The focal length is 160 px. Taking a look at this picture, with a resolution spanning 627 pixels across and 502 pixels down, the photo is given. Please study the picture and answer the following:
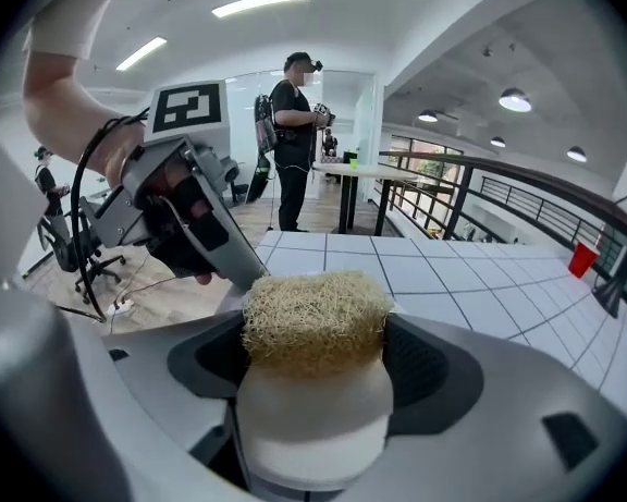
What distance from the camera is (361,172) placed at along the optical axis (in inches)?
41.23

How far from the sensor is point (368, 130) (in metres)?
2.45

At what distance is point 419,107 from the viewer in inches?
131.16

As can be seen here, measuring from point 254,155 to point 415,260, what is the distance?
11.316ft

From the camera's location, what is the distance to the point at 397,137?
4503mm

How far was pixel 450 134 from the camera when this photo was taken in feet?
12.38

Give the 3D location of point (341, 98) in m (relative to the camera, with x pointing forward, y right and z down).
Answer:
(2.320, 0.495, -2.824)

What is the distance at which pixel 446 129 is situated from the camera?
354.5 centimetres

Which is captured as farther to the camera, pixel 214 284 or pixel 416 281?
pixel 214 284

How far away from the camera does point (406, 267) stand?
0.19 metres

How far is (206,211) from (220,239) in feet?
0.07

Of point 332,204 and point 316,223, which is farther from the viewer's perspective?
point 332,204

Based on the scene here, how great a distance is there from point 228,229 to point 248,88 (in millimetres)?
3682

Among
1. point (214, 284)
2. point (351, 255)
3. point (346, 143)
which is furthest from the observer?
point (346, 143)

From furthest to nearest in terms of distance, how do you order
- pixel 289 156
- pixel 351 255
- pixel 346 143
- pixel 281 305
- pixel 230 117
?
pixel 346 143
pixel 230 117
pixel 289 156
pixel 351 255
pixel 281 305

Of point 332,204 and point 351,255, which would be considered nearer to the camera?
point 351,255

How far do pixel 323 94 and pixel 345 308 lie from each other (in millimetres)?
3605

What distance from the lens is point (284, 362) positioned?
7.6 centimetres

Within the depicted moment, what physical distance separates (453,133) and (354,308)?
22.655ft

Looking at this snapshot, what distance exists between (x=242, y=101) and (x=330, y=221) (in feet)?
9.21

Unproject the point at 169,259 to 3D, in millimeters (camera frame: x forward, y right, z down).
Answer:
(133, -140, 11)

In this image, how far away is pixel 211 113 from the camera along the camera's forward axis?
8.9cm

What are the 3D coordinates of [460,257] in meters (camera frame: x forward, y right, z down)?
(0.199, 0.223, 0.014)
